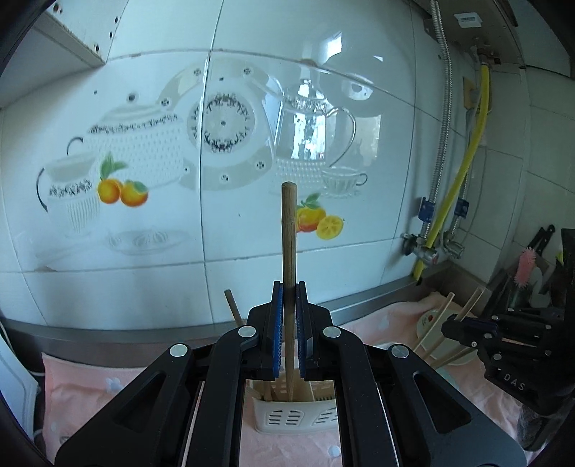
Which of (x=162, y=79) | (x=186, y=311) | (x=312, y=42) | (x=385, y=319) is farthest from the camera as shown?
(x=385, y=319)

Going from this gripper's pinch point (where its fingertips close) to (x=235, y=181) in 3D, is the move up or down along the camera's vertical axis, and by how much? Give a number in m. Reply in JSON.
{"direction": "up", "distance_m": 0.091}

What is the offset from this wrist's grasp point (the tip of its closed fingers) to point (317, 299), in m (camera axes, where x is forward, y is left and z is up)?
(0.237, -0.048, -0.081)

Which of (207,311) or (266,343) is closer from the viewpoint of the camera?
(266,343)

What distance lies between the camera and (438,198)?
40.6 centimetres

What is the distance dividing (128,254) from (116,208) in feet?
0.194

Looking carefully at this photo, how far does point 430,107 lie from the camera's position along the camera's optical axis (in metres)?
0.309

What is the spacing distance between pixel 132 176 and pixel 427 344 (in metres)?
0.596

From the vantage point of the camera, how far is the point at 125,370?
22.8 cm

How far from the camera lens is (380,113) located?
0.275 m

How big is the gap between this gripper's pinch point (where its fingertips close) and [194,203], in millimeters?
158

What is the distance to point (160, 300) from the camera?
0.826 ft

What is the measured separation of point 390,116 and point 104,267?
0.454 meters

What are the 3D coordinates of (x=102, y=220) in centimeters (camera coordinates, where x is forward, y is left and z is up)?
(18.5, 21.3, 1.4)

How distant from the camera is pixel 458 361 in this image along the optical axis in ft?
1.033

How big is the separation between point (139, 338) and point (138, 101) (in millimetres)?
307

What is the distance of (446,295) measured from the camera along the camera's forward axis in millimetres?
534

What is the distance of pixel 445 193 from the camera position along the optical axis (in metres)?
0.413

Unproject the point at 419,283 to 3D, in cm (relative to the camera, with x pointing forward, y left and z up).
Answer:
(46.1, -31.3, -12.5)

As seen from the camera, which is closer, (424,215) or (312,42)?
(312,42)

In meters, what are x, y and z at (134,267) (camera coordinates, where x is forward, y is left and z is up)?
(0.222, 0.191, -0.044)

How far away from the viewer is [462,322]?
136 mm

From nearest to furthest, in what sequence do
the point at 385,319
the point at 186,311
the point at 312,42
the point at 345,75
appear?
the point at 312,42, the point at 345,75, the point at 186,311, the point at 385,319

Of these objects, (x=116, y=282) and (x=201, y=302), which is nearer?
(x=116, y=282)

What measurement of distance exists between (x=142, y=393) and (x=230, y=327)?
0.284m

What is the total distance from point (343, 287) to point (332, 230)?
123mm

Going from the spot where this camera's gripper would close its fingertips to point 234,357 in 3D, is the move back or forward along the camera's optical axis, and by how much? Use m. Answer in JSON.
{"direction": "back", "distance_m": 0.072}
